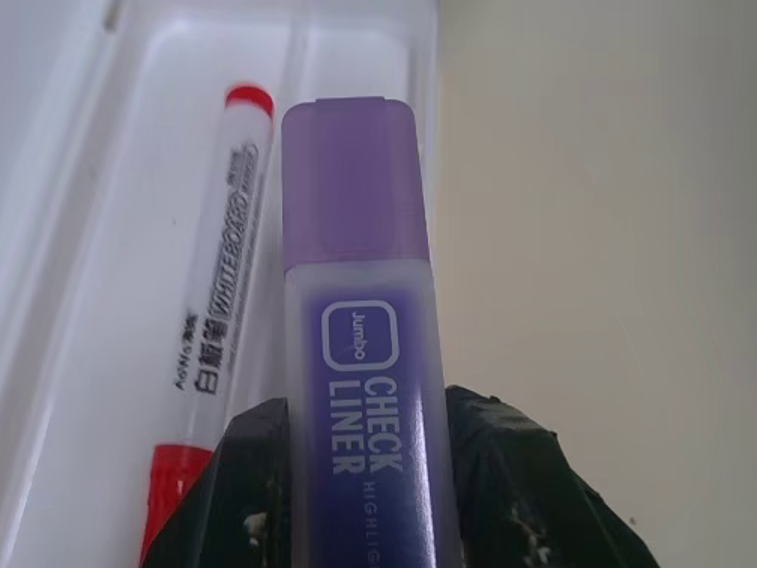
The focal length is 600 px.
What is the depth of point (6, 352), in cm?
13.2
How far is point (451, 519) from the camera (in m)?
0.080
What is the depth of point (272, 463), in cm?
7.7
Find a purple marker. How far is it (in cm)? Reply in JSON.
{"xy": [377, 567], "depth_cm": 7.6}
